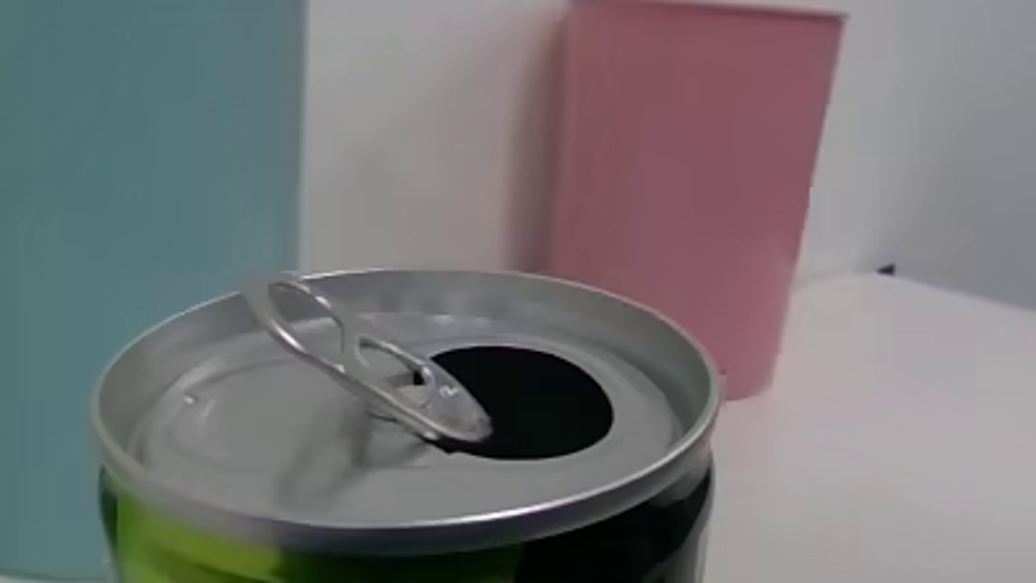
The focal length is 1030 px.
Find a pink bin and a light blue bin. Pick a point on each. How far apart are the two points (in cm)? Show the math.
Pink bin: at (693, 165), depth ~ 56.6 cm
Light blue bin: at (58, 160), depth ~ 33.3 cm
Offset in the image plane ~ 27.0 cm
Depth offset = 56.6 - 33.3 = 23.3 cm
Total distance = sqrt(offset in the image plane**2 + depth offset**2) = sqrt(27.0**2 + 23.3**2) = 35.7 cm
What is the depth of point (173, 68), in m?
0.334
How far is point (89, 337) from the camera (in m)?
0.355
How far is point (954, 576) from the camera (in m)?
0.431
